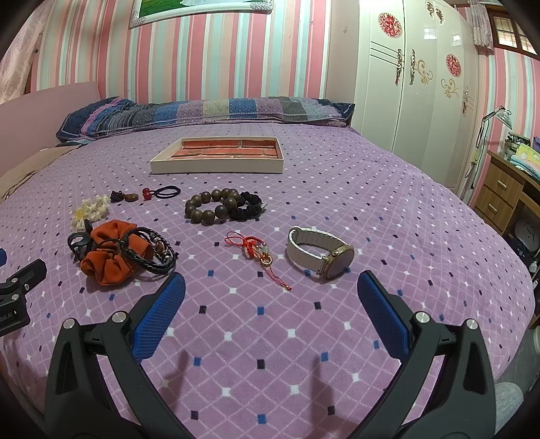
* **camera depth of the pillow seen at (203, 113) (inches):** 43.2
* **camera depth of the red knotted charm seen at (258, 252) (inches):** 9.2
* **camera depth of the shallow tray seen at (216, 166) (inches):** 18.1
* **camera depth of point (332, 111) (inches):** 49.3
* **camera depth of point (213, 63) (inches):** 55.5
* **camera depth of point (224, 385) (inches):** 4.7
